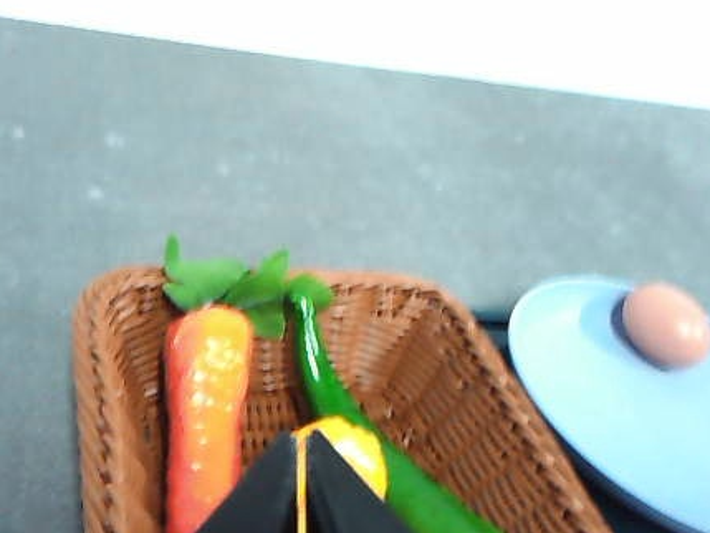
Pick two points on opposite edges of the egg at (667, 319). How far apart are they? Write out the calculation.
Physical size ≈ 5.5 cm
Endpoints: (667, 283), (667, 366)
Size in the image = 366 − 283 = 83 px
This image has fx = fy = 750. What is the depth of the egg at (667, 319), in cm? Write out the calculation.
Distance = focal length × physical size ÷ size in the image = 750 × 5.5 ÷ 83 = 49.7 cm
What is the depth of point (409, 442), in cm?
38.0
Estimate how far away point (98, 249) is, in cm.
45.5
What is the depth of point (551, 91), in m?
0.880
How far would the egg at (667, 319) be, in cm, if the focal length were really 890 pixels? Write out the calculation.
Distance = focal length × physical size ÷ size in the image = 890 × 5.5 ÷ 83 = 59.0 cm
